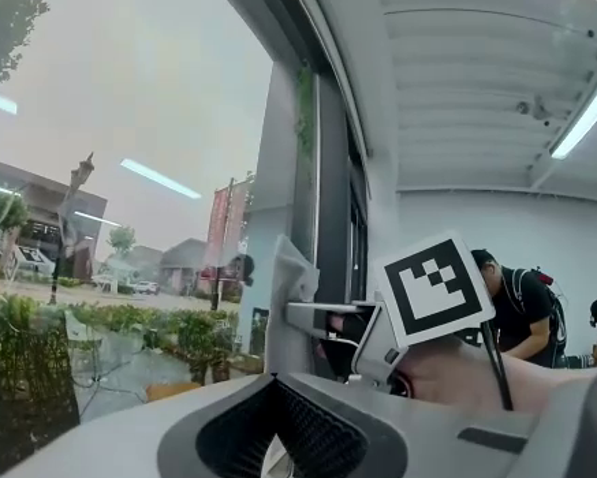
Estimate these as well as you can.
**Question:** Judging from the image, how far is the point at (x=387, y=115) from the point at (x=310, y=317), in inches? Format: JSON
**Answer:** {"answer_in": 72.9}

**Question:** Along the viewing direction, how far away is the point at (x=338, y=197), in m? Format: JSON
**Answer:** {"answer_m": 0.862}

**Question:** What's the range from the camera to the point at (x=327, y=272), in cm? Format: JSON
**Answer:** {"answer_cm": 77.4}

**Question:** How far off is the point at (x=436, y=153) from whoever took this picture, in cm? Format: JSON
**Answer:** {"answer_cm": 211.2}

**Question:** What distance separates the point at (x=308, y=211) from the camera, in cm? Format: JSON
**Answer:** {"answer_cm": 85.0}

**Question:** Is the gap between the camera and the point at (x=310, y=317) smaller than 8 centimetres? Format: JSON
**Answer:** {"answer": false}

